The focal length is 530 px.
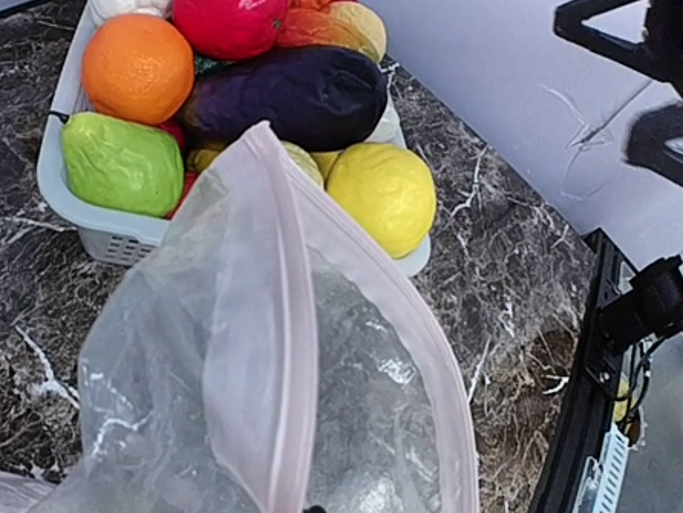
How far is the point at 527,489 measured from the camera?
440 mm

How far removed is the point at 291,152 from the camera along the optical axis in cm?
31.4

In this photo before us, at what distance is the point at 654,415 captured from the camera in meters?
0.61

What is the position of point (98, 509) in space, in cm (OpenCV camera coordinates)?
(-13.0, 14.0, 24.3)

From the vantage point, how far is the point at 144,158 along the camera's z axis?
10.95 inches

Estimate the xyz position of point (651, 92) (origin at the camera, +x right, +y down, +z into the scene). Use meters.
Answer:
(0.445, -0.227, 0.635)

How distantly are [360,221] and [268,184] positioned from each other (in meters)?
0.20

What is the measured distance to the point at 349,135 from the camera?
33.4 centimetres

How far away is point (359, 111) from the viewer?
327mm

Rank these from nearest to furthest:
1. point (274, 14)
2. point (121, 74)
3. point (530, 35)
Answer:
point (121, 74) < point (274, 14) < point (530, 35)

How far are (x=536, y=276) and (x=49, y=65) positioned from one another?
1.926 ft

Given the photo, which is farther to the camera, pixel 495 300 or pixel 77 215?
pixel 495 300

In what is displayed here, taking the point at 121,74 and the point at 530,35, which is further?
the point at 530,35

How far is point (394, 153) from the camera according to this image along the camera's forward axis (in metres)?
0.33

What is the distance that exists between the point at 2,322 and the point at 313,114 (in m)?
0.24

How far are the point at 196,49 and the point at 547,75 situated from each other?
0.57 m

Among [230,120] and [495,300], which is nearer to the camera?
[230,120]

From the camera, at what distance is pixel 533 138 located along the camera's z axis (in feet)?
2.53

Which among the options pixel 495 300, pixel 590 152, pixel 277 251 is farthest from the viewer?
pixel 590 152

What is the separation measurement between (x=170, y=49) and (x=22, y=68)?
8.83 inches

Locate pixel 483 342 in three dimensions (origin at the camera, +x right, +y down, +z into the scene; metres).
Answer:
(0.142, 0.085, 0.509)

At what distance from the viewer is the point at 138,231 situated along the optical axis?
26.3 cm

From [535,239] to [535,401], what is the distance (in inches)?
9.29
